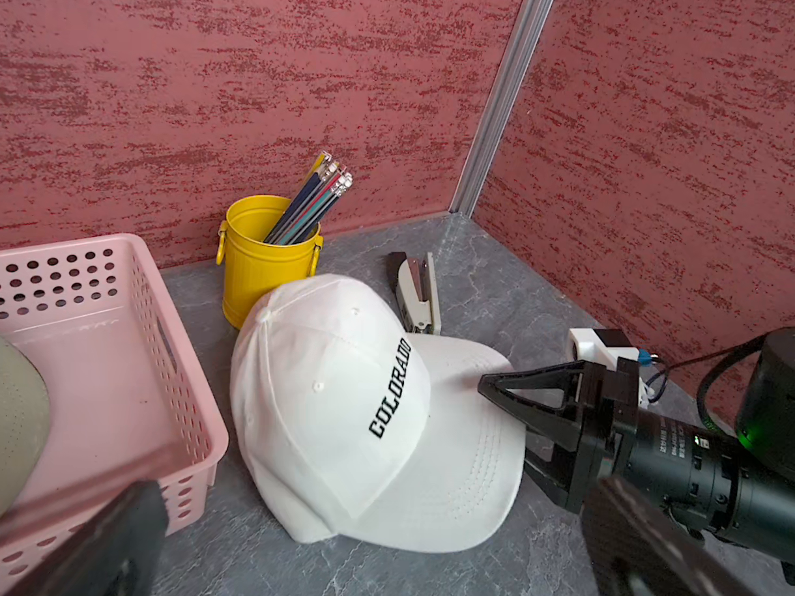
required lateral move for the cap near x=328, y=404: left
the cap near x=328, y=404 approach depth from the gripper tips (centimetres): 15.4
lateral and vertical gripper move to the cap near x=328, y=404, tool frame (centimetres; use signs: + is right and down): (-3.0, 12.8)
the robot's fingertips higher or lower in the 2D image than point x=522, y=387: lower
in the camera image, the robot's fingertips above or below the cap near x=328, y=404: below
